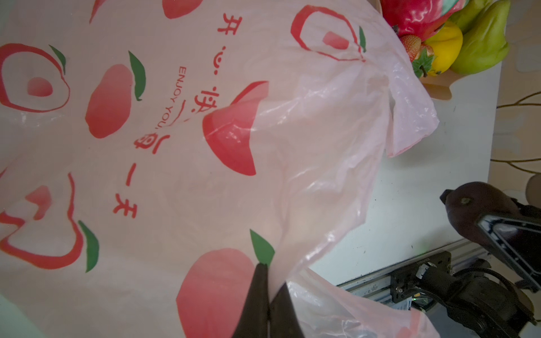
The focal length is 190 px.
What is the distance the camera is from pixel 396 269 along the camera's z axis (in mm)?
438

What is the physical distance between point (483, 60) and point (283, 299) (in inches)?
18.61

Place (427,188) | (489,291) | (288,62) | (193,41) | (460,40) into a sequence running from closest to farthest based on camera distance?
(288,62) → (193,41) → (460,40) → (489,291) → (427,188)

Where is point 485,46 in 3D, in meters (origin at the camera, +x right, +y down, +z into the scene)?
(0.344, -0.187, 0.303)

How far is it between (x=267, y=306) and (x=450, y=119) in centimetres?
61.4

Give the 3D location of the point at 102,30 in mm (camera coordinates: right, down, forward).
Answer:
(-134, -104, 150)

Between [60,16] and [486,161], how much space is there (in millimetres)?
873

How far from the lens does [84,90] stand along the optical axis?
0.15m

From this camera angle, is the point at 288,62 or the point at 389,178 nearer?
the point at 288,62

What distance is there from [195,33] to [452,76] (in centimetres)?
48.7

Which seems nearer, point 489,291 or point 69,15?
point 69,15

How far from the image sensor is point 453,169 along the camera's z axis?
0.49 meters

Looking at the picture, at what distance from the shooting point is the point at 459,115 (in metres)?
0.47

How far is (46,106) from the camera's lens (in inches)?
5.78

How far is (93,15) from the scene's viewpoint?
150 millimetres

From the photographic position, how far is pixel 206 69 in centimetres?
14.5

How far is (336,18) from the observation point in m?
0.13
